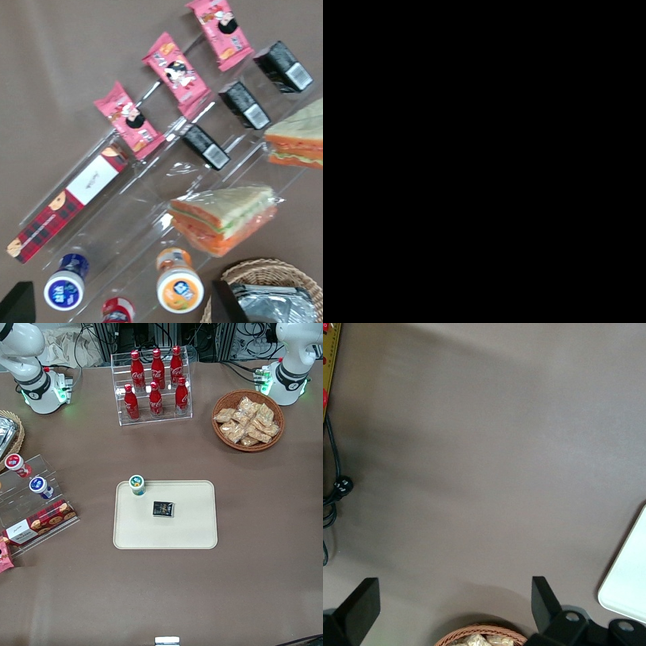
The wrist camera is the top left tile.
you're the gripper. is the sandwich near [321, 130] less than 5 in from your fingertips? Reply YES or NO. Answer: NO
